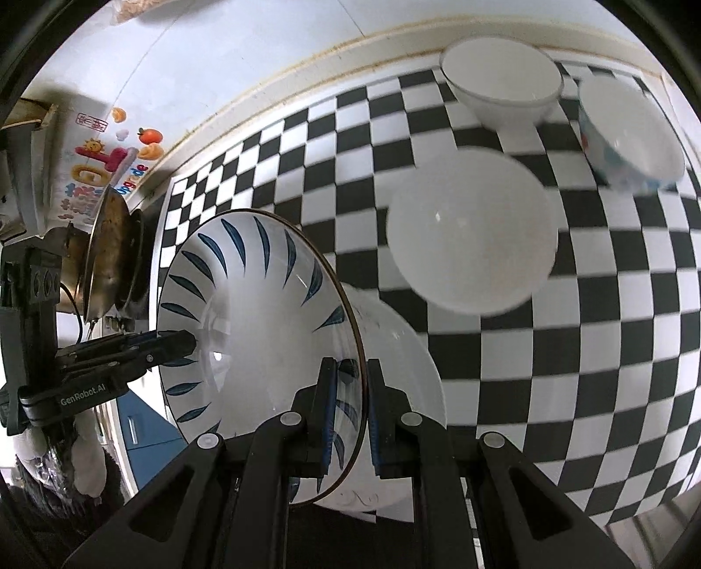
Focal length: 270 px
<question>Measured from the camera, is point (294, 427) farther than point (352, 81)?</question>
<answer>No.</answer>
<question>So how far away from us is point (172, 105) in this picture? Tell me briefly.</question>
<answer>0.299 meters, roughly.</answer>
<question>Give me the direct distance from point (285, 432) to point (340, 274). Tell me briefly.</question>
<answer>My estimate is 0.193 meters.</answer>
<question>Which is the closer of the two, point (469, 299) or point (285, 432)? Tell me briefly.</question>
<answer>Point (285, 432) is closer.</answer>
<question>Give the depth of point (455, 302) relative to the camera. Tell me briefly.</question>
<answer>Point (455, 302) sits about 0.156 meters away.</answer>
